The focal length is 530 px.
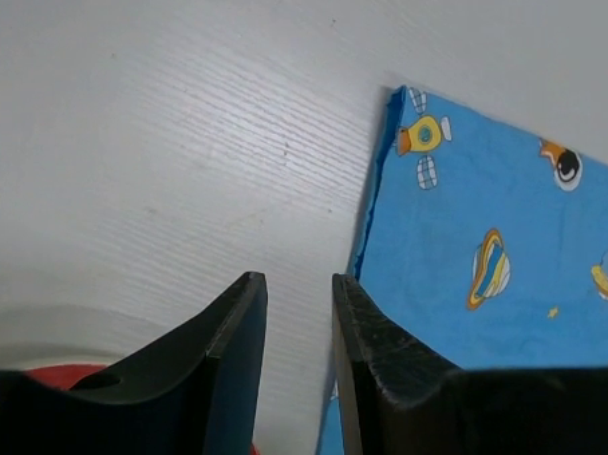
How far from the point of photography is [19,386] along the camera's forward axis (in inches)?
1.40

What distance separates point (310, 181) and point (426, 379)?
234mm

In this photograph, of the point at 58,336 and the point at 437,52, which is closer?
the point at 58,336

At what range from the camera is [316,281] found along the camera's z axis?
313mm

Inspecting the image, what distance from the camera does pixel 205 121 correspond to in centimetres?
27.2

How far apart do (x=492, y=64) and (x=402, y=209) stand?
123 mm

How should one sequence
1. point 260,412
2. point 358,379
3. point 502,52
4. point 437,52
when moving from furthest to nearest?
point 502,52, point 437,52, point 260,412, point 358,379

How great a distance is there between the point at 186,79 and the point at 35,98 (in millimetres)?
70

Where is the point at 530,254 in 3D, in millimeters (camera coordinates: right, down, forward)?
(172, 21, 392)

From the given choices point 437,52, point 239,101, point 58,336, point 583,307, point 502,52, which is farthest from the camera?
point 583,307

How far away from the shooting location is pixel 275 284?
30.1 centimetres

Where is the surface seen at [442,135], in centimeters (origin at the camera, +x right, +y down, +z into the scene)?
(8.9, -5.9, 33.4)

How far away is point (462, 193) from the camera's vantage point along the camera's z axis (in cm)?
35.2

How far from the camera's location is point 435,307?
13.92 inches

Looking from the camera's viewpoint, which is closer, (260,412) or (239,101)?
(239,101)

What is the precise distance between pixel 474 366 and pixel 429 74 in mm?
212

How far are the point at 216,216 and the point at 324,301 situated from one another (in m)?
0.086

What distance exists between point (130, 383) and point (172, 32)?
0.223 meters

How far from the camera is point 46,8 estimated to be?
23.3 centimetres

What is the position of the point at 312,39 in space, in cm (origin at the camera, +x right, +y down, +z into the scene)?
(0.5, -10.5, 29.2)

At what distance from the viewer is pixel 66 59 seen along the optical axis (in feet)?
0.785

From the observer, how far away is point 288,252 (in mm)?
302

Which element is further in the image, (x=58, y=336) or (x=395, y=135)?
(x=395, y=135)
